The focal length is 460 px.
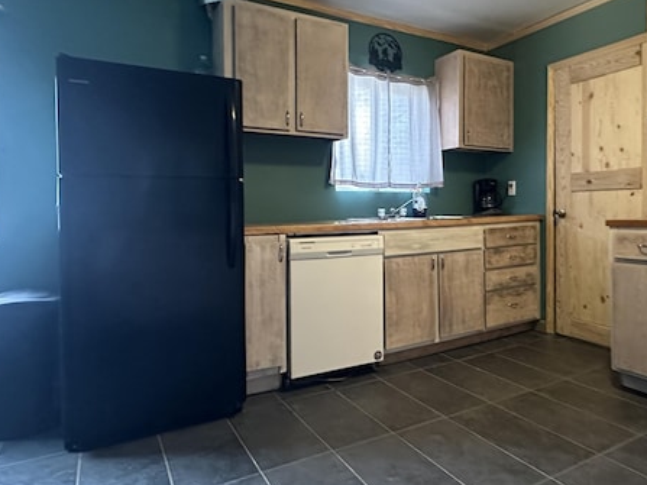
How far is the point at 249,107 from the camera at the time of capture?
9.29ft

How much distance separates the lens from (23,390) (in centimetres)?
232

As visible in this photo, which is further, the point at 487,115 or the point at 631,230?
the point at 487,115

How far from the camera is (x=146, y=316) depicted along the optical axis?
2.21 metres

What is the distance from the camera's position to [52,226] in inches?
108

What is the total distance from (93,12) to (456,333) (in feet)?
9.92

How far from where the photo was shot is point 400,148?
3618 millimetres

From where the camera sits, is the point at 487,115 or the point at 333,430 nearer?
the point at 333,430

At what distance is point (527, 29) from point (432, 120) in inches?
43.5

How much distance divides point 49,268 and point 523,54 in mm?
3734

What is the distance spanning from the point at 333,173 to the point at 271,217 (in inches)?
21.9

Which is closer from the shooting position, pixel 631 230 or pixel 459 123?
pixel 631 230

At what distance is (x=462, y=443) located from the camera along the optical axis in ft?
6.60

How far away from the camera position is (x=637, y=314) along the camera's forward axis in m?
2.35

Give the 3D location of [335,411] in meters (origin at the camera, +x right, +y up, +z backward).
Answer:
(0.07, -0.86, -2.42)

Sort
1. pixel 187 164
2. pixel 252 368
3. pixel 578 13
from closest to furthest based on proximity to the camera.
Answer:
pixel 187 164 → pixel 252 368 → pixel 578 13

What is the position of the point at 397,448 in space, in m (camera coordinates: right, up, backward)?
(0.32, -0.88, -2.02)

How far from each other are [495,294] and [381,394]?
132 cm

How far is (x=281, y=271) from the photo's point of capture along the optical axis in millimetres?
2639

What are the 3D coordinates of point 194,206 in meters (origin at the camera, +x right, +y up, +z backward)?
(-0.59, 0.18, -2.25)

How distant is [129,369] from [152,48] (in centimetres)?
188

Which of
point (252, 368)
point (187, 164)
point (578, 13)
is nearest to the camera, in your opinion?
point (187, 164)

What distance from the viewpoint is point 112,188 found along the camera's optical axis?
212cm
